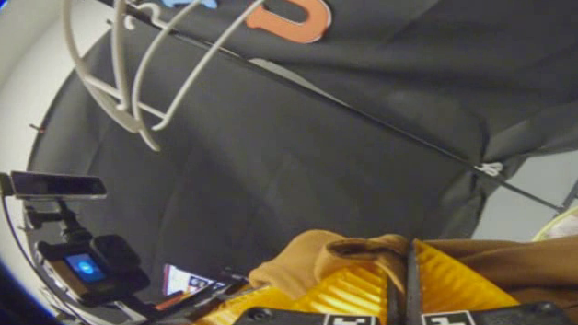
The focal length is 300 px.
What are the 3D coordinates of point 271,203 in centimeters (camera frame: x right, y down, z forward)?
(-8.7, 20.3, 131.3)

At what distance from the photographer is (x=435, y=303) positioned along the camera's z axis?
0.266ft

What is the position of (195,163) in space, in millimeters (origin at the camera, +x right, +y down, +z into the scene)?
(-415, 9, 1244)

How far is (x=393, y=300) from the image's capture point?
3.56 inches

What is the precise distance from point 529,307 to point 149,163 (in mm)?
1489

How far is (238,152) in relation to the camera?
3.868 feet

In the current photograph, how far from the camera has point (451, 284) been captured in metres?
0.088

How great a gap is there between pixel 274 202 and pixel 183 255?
0.513m

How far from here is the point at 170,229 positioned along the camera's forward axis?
124.1 cm

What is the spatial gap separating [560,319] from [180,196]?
1.396 meters

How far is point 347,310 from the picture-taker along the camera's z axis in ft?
0.296

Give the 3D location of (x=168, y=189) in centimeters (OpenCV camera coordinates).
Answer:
(-58.3, 14.3, 131.1)

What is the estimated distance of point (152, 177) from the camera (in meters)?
1.319

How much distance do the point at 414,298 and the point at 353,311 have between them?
0.86 inches

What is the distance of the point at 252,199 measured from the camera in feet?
4.286

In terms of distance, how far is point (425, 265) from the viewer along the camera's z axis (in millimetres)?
106
